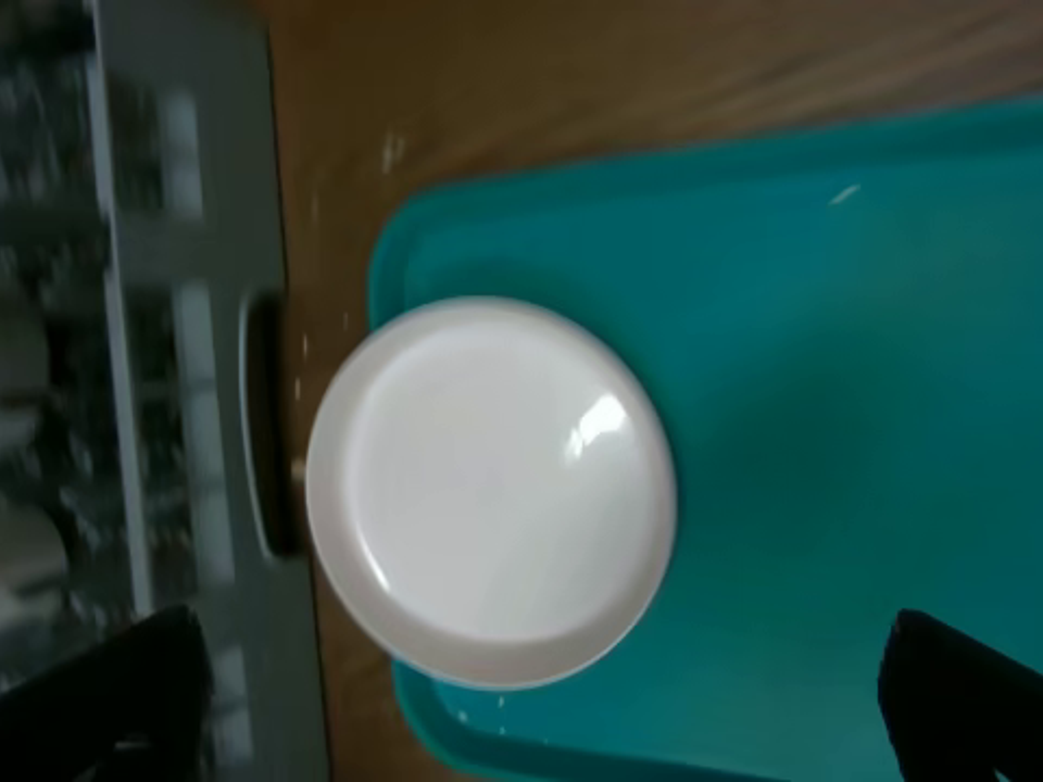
<question>To move the teal tray at pixel 911,303 away from the middle of the image, do I slide it right or left?</question>
<answer>Right.</answer>
<question>To centre the teal tray at pixel 911,303, which direction would be counterproductive to pan, right or left?</question>
<answer>Left.</answer>
